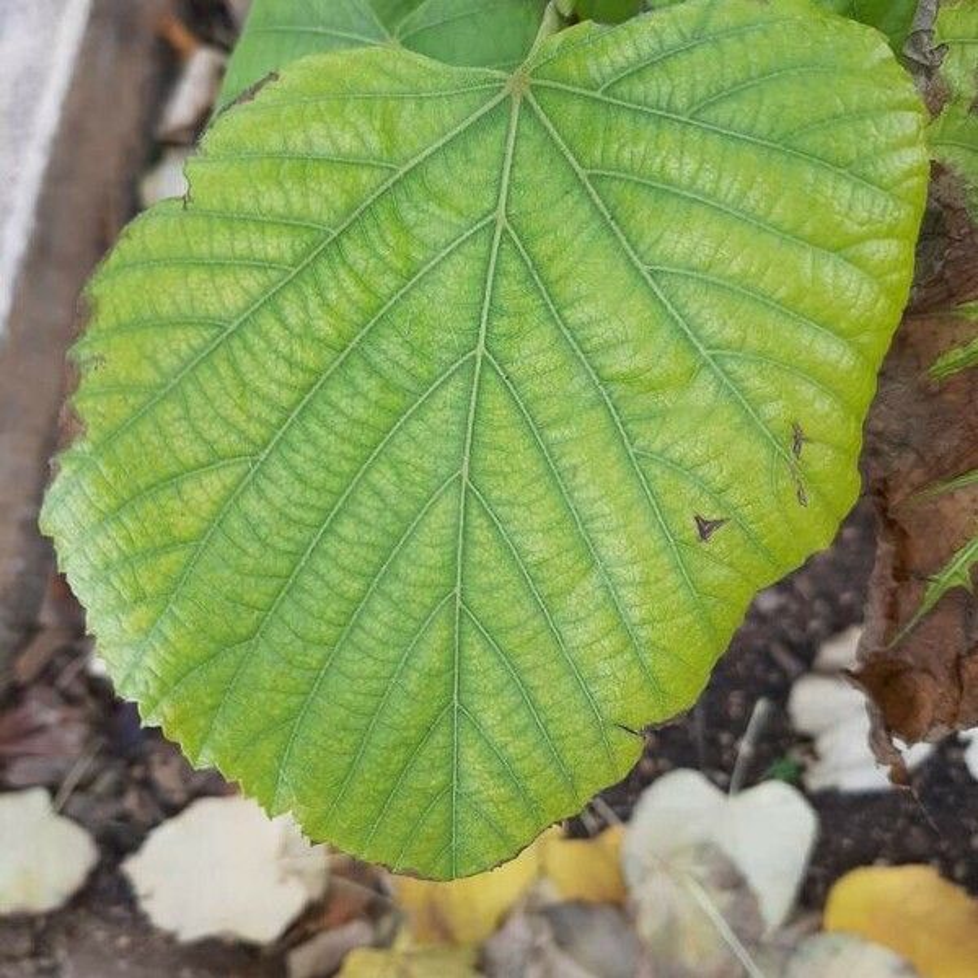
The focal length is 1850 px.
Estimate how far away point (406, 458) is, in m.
0.386
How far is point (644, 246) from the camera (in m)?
0.382
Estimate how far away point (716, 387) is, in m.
0.380
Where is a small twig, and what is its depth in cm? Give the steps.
Location: (748, 744)
Endpoints: (732, 794), (765, 698)
Span in pixels = √((765 − 732)² + (794 − 698)²) = 102 px
Physical span ≈ 3.0 cm
Distance = focal length × physical span / span in pixels = 1850 × 3.0 / 102 = 54.4 cm
